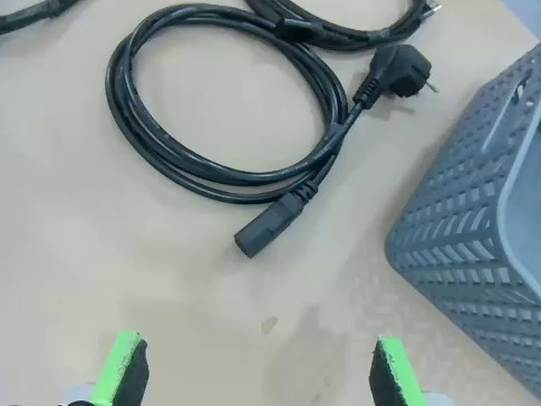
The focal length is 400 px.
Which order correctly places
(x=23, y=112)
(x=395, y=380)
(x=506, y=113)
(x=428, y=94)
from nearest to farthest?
(x=395, y=380), (x=506, y=113), (x=23, y=112), (x=428, y=94)

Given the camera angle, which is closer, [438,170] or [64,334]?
[64,334]

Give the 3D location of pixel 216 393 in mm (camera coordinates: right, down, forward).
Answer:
(-35, 118, 233)

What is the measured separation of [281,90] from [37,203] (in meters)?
0.182

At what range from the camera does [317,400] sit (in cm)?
24.3

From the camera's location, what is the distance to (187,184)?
0.248m

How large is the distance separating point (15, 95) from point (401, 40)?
0.302 meters

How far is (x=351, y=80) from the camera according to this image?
0.293m

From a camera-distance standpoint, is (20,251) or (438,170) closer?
(20,251)

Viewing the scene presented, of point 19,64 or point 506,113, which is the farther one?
point 19,64

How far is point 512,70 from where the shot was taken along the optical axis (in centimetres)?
25.8

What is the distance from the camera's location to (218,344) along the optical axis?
240mm

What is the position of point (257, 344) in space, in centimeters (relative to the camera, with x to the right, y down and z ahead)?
(-0.9, 8.8, 24.4)

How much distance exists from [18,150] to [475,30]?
0.400 meters

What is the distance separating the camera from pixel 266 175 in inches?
9.95

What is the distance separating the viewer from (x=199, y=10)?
0.267 m

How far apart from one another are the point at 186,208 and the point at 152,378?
0.109m

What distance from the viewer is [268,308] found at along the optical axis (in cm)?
25.0

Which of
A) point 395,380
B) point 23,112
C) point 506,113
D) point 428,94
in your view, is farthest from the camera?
point 428,94

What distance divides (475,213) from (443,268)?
1.95 inches

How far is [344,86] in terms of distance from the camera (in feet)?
0.956

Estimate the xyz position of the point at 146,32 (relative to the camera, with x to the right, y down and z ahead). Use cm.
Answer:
(-8.6, -11.7, 25.5)

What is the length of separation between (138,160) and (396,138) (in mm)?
184
